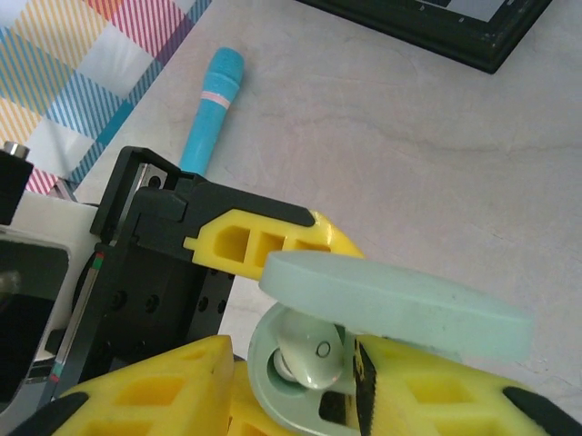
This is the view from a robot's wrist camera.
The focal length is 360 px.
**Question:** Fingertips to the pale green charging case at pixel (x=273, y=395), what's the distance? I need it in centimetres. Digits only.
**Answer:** 1.3

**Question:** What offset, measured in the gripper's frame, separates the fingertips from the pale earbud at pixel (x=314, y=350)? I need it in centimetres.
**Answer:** right: 0.6 / up: 0.2 / back: 0.0

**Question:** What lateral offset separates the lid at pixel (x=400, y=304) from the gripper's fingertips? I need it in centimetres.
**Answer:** right: 1.9

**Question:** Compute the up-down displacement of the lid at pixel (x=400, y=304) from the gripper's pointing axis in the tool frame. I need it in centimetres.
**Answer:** up: 3.1

